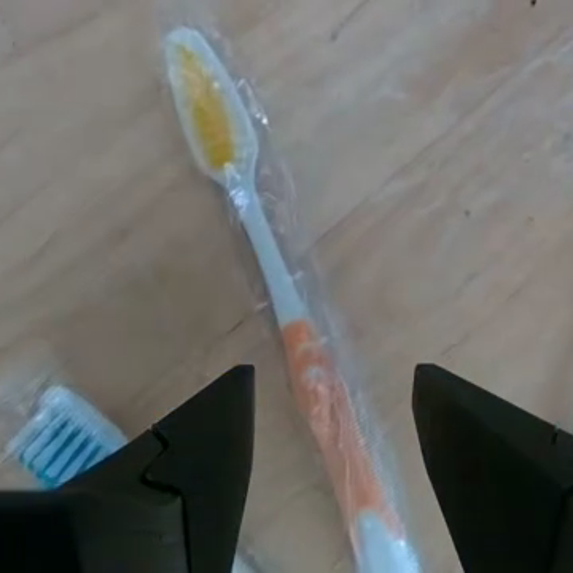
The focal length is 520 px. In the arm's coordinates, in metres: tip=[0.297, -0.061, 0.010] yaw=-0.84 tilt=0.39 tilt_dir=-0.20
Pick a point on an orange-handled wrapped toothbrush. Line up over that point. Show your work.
Orange-handled wrapped toothbrush: at (284, 311)
Going straight down, the gripper lands at: (308, 364)
Gap right in the picture ≈ -0.006 m
Gap up in the picture ≈ 0.013 m
Picture right, in the arm's axes = (cos(yaw), sin(yaw)) = (cos(-0.84), sin(-0.84)) = (0.667, -0.745)
Picture up, in the arm's axes = (-sin(yaw), cos(yaw)) = (0.745, 0.667)
Move = gap right × picture right + gap up × picture up = -0.006 × (0.667, -0.745) + 0.013 × (0.745, 0.667) = (0.006, 0.013) m
Target = tip + move = (0.297, -0.061) + (0.006, 0.013) = (0.303, -0.048) m
Distance to move = √(0.006² + 0.013²) = 0.014 m
Lined up before moving (within 0.02 m)? 0.014 < 0.02, so yes
